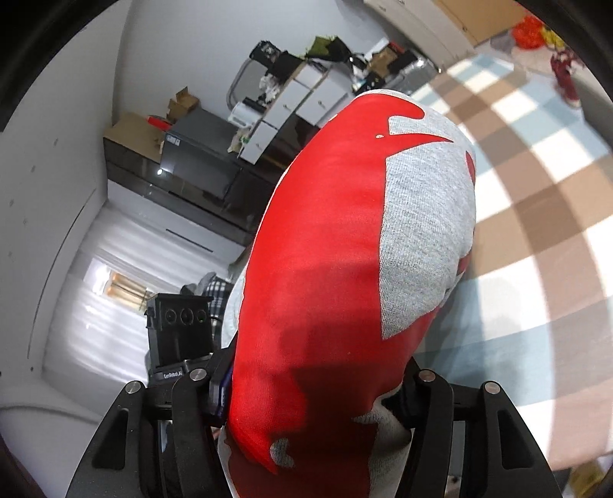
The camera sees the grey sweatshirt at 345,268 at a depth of 6.9 centimetres.
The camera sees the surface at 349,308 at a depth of 6.7 centimetres.
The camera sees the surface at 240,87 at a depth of 141.8 centimetres.
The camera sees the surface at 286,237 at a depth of 8.0 centimetres.
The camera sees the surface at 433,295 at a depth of 7.4 centimetres.
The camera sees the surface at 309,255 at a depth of 7.2 centimetres.
